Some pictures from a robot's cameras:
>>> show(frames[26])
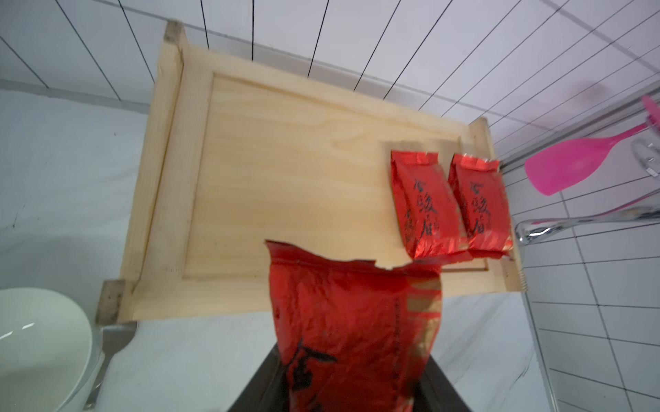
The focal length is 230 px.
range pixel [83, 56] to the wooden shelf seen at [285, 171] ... 0.349 meters
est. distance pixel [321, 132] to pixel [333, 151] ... 0.019 meters
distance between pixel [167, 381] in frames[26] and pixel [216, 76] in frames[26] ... 0.326 meters
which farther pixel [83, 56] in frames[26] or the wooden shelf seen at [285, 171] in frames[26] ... Pixel [83, 56] in frames[26]
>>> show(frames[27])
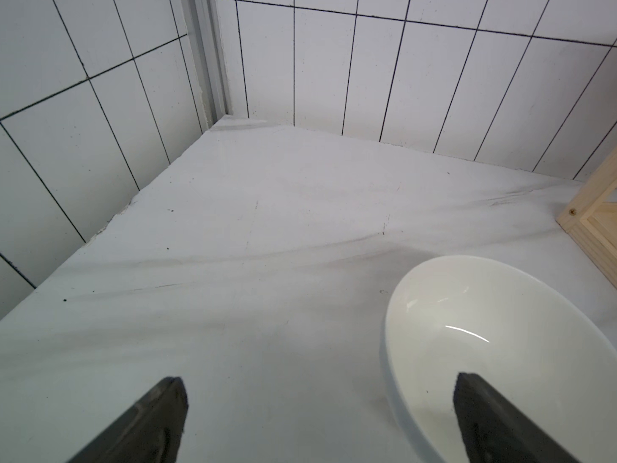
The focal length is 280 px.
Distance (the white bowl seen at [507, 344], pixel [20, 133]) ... 0.397 meters
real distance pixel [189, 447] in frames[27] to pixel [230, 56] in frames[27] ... 0.426 meters
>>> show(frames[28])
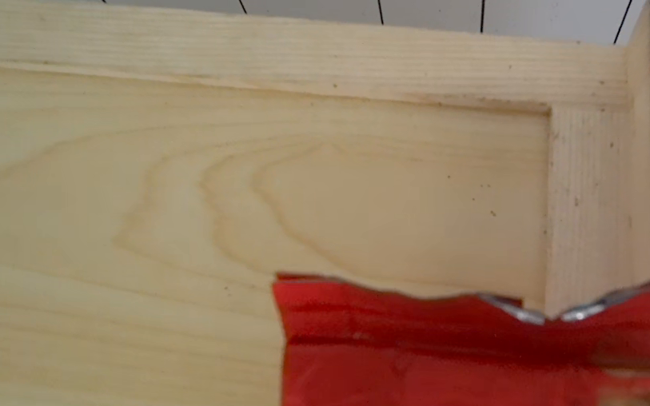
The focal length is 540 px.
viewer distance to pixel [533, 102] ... 0.132 meters
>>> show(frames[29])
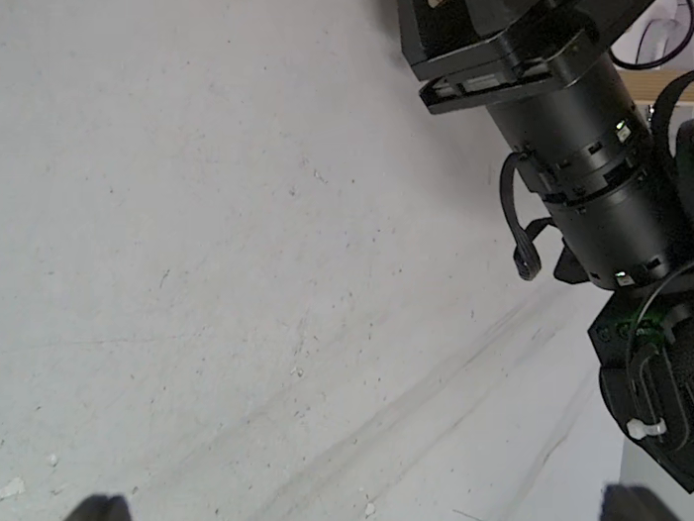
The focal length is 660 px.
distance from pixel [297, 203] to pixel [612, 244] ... 0.135 meters
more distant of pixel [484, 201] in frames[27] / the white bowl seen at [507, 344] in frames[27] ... Pixel [484, 201] in frames[27]
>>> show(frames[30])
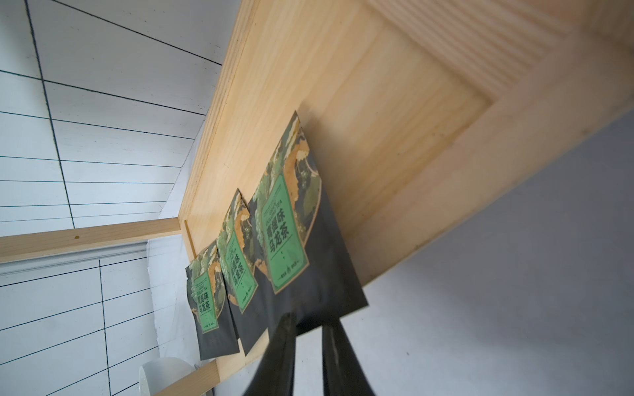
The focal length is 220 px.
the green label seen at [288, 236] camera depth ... 0.108 meters
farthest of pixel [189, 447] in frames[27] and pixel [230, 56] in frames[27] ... Pixel [230, 56] in frames[27]
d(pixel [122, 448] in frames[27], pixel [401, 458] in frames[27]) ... 0.153 meters
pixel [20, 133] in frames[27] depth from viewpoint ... 0.240 meters
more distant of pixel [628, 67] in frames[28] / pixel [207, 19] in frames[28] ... Pixel [207, 19] in frames[28]
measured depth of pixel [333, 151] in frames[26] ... 0.199 meters
